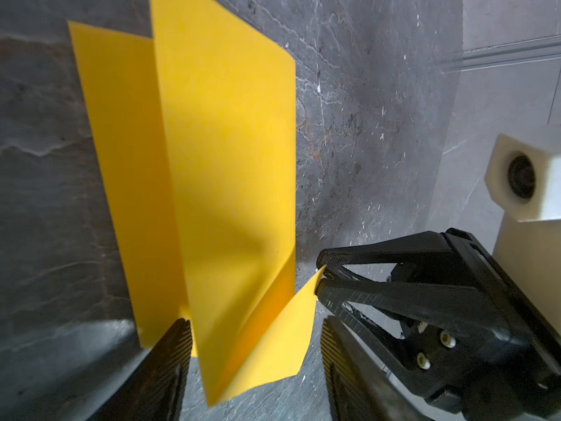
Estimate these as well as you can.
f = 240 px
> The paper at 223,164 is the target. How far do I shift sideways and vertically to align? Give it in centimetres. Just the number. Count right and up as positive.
(-1.2, +5.6)
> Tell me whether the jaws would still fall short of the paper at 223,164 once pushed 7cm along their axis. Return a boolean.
false
